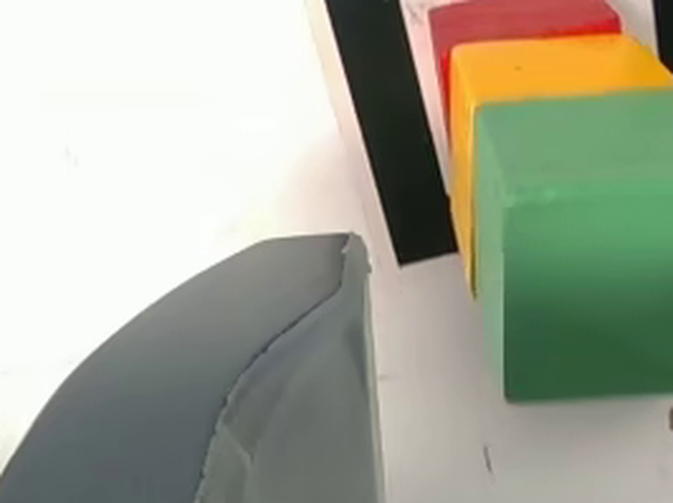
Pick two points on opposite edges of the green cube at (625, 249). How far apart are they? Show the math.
True span ~ 5.2 cm
Edges: (618, 94), (632, 392)
Span in the image = sqrt((632 - 618)**2 + (392 - 94)**2) = 298 px
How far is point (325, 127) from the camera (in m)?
0.262
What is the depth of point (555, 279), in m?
0.150
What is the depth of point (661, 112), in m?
0.165
